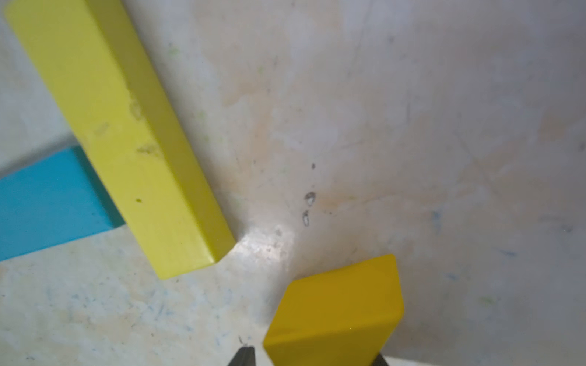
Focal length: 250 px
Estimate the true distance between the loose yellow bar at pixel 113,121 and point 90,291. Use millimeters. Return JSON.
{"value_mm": 99}
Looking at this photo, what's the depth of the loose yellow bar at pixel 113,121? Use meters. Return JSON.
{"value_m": 0.078}
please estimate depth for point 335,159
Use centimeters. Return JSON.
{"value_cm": 7.5}
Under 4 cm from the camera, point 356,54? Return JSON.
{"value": false}
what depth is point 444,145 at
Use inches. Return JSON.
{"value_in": 2.6}
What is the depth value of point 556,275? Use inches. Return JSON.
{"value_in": 2.5}
